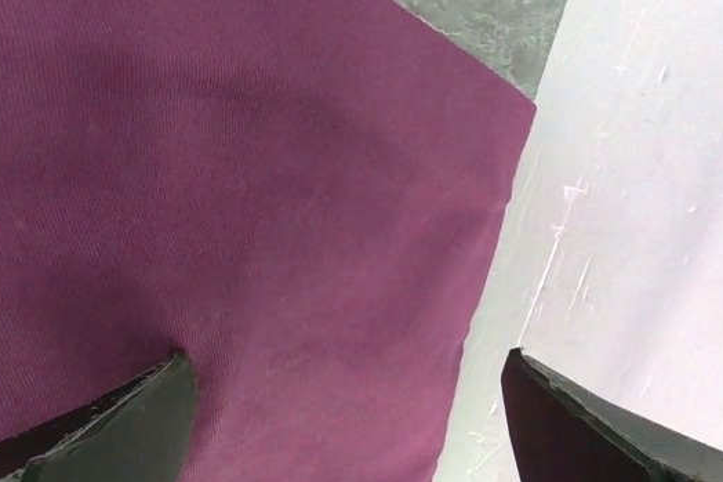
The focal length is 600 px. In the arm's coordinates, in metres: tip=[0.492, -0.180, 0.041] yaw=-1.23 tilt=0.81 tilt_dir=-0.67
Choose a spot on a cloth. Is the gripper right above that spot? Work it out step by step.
Cloth: at (116, 166)
Spot straight below the gripper: (276, 322)
Gap right in the picture ≈ -0.037 m
Gap up in the picture ≈ 0.052 m
Picture right, in the arm's axes = (cos(yaw), sin(yaw)) = (cos(-1.23), sin(-1.23)) = (0.334, -0.942)
Picture up, in the arm's axes = (-sin(yaw), cos(yaw)) = (0.942, 0.334)
Move = gap right × picture right + gap up × picture up = -0.037 × (0.334, -0.942) + 0.052 × (0.942, 0.334) = (0.037, 0.052) m
Goal = tip + move = (0.492, -0.180) + (0.037, 0.052) = (0.529, -0.128) m
Length of the move = √(0.037² + 0.052²) = 0.064 m
Lined up (within 0.02 m)? 0.064 ≥ 0.02, so no
